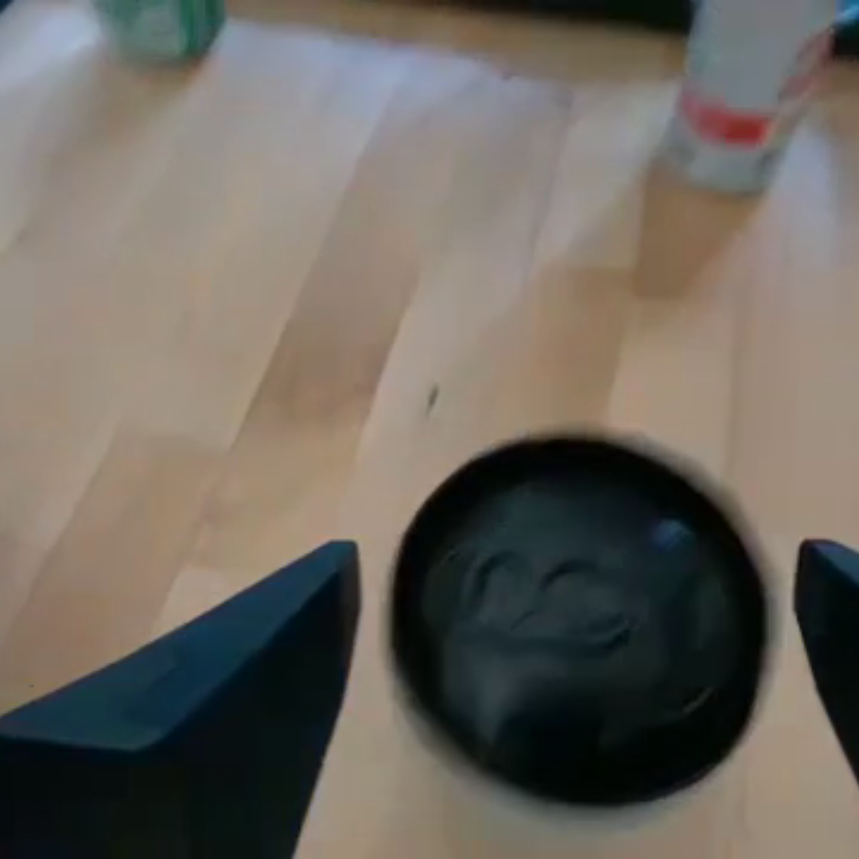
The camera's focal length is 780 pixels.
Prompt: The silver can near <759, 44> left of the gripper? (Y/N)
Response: N.

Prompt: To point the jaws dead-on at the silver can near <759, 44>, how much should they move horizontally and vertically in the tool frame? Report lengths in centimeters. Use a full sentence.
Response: To center the silver can near <759, 44> on the tool axis, the gripper moves 9 centimeters right and 10 centimeters up.

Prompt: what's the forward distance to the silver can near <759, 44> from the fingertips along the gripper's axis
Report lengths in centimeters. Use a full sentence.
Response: In the pointing direction, the distance still to close between the jaws and the silver can near <759, 44> is 25 centimeters.

